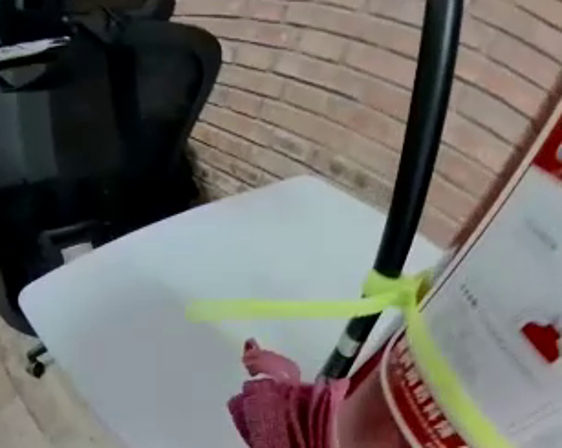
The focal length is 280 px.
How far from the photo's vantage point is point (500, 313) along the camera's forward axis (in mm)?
67

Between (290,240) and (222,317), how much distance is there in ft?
0.591

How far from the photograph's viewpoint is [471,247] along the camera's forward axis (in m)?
0.086

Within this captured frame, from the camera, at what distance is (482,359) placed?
0.068 m

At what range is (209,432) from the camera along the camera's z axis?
167 mm

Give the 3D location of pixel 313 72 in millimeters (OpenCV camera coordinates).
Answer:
(66, -338, 624)

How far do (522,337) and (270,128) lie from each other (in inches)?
28.65

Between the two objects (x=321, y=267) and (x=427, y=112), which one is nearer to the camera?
(x=427, y=112)

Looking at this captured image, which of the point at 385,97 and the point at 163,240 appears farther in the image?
the point at 385,97

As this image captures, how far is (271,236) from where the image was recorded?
41.3 centimetres

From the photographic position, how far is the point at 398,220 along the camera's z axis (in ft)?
0.361

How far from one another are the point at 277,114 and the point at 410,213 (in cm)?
65.5

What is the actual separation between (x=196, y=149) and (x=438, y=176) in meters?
0.691

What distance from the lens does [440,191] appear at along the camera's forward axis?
0.524 m

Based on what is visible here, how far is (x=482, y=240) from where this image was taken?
82mm

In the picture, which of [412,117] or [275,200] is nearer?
[412,117]

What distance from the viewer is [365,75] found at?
1.848 ft

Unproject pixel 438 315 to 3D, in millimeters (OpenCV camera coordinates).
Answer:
(60, 31, 91)

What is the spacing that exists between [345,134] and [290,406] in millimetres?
611

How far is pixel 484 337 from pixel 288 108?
68.7 cm

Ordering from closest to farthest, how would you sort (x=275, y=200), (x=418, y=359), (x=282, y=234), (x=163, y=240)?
1. (x=418, y=359)
2. (x=163, y=240)
3. (x=282, y=234)
4. (x=275, y=200)

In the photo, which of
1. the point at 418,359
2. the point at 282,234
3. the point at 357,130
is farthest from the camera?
the point at 357,130

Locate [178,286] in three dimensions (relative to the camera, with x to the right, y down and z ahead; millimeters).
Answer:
(-112, 62, 289)
